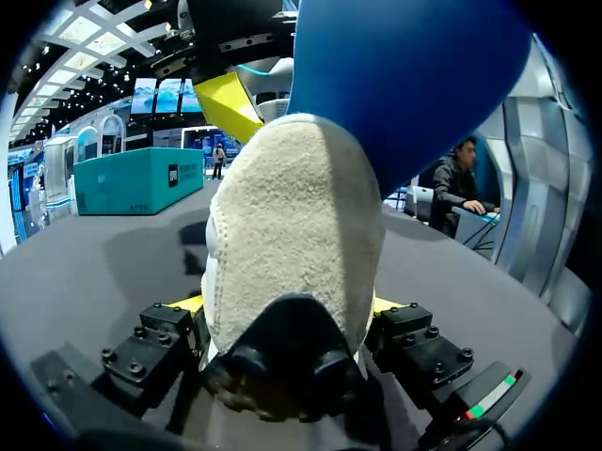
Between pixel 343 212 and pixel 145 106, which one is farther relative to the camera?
pixel 145 106

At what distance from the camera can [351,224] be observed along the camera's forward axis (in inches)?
2.42

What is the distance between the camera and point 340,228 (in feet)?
0.200

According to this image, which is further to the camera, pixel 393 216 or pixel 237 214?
pixel 393 216

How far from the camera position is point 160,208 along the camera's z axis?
35.8 centimetres

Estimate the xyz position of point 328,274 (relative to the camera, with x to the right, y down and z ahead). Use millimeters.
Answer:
(11, 16, 60)

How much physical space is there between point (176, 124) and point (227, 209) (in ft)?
20.060

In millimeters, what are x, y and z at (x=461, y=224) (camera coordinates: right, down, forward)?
(945, -6, 837)

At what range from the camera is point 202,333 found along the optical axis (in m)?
0.080

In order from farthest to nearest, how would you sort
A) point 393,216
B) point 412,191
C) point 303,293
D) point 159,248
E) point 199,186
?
point 412,191, point 199,186, point 393,216, point 159,248, point 303,293

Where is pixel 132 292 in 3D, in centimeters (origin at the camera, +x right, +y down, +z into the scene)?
(-14.9, 6.2, 12.9)

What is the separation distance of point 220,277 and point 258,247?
1.7 cm

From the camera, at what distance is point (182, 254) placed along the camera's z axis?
210 millimetres

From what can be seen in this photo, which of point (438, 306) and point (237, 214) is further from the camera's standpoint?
point (438, 306)

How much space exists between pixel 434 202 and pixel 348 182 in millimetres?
1438

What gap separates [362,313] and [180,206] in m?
0.464

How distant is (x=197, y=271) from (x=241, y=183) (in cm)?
16.0

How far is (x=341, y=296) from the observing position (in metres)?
0.061

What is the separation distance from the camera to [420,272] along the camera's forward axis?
201mm

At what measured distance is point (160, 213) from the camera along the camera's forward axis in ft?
1.154

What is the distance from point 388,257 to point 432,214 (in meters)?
1.311

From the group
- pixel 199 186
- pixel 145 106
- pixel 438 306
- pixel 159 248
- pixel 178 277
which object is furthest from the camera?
pixel 145 106

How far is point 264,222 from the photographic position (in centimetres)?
6.0
